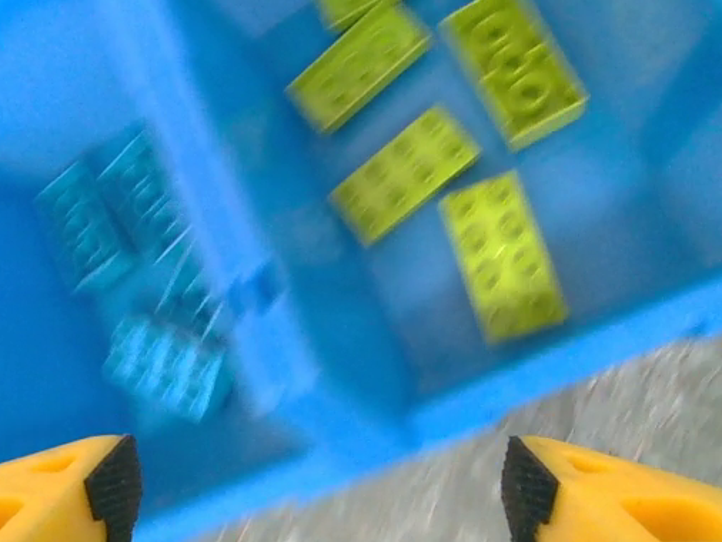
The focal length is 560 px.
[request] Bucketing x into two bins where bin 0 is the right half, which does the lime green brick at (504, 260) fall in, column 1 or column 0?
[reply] column 0
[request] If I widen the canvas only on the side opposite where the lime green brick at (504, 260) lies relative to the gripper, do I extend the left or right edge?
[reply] left
